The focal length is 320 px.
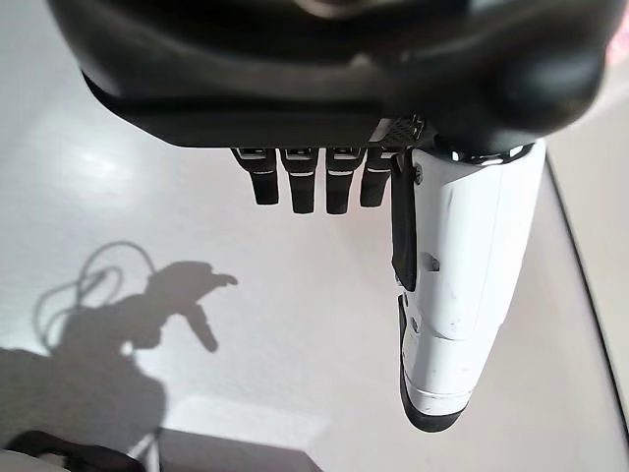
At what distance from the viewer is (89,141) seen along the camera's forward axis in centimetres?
57.6

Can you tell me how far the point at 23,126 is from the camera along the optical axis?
53.2 centimetres

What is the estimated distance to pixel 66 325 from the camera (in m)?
0.48

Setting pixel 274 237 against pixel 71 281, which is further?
pixel 274 237

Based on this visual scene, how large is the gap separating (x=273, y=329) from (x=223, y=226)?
9.09 inches

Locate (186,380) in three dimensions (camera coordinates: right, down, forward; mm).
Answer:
(-232, 252, 535)

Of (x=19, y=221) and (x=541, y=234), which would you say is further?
(x=541, y=234)

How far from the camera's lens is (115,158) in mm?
588

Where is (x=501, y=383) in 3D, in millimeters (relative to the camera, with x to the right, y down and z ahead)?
(516, 443, 923)

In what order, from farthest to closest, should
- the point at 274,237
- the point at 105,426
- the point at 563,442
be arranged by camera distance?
the point at 563,442, the point at 274,237, the point at 105,426

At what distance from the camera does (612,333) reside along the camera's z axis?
4.083 ft

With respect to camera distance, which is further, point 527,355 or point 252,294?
point 527,355

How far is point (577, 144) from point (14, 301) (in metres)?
1.74

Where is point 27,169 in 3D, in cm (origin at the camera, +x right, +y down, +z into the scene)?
(-48.5, -9.9, 51.6)

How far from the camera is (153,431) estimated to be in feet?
1.62

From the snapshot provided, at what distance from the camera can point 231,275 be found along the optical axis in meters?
0.62

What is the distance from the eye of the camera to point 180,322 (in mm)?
557

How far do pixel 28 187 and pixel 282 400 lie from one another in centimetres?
56.6

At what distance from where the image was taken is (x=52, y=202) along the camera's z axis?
52.0cm

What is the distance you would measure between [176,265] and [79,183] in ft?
0.70

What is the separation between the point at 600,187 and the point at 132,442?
1643 mm

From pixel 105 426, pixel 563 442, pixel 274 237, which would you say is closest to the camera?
pixel 105 426

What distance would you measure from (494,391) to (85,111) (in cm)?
118.8
